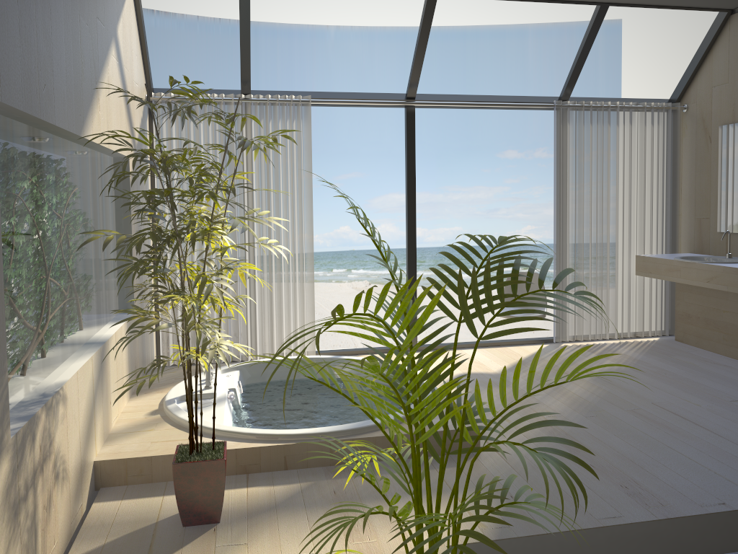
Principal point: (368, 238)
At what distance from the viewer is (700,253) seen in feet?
18.1

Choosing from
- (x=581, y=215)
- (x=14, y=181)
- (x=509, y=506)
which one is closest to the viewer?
(x=509, y=506)

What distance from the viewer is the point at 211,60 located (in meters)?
14.6

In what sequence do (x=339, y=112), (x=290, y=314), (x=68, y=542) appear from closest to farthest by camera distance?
(x=68, y=542) < (x=290, y=314) < (x=339, y=112)

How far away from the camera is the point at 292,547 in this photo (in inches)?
91.8

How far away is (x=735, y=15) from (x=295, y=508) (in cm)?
496

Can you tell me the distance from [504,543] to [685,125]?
4.55 meters

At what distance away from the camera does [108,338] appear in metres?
3.23

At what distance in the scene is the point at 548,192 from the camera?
15.6m

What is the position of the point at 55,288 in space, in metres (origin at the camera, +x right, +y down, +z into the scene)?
(-1.22, 0.19, 2.49)

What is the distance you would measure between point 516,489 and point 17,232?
2.22 metres

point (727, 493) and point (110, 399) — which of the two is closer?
point (727, 493)

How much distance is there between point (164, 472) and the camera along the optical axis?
9.53 feet

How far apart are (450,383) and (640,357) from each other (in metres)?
4.24

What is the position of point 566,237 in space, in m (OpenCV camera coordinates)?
(1.70, -0.01, 5.50)

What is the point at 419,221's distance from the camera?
15774mm

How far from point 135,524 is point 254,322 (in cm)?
253

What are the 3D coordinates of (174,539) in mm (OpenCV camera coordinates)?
(-733, 1132, 2399)

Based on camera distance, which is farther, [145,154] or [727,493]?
[727,493]

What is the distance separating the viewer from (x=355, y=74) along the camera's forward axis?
15456 millimetres

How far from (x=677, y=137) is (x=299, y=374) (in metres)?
3.88

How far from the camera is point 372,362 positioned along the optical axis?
125 centimetres

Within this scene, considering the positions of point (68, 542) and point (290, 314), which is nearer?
point (68, 542)
